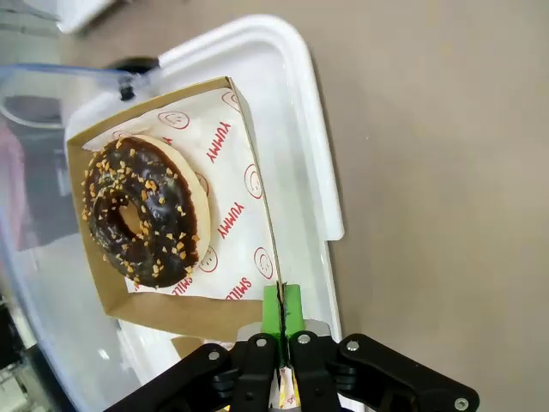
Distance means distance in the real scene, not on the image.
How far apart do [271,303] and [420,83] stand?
186 mm

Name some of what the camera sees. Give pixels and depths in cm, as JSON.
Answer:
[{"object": "brown cardboard tray", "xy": [175, 314], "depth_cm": 17.8}]

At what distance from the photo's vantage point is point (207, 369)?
9.0 cm

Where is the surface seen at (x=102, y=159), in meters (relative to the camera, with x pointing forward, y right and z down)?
(0.154, -0.096, -0.029)

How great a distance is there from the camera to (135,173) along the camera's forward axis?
0.479 ft

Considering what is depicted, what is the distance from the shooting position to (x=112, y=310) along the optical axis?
7.47 inches

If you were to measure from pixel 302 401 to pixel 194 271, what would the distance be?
123 mm

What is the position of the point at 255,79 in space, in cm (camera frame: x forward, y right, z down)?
(23.3, -1.5, -10.5)

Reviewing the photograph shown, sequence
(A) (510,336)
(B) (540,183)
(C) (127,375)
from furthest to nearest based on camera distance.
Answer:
(C) (127,375) → (A) (510,336) → (B) (540,183)

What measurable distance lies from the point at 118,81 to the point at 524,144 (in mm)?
330

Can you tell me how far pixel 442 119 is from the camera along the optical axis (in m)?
0.200

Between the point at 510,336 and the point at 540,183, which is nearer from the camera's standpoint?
the point at 540,183

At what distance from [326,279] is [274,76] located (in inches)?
6.43

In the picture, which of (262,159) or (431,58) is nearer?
(431,58)

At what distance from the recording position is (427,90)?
0.199 m

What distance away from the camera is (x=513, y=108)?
176 mm

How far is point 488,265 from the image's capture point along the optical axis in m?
0.209

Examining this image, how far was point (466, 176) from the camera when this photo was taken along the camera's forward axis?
0.203 meters
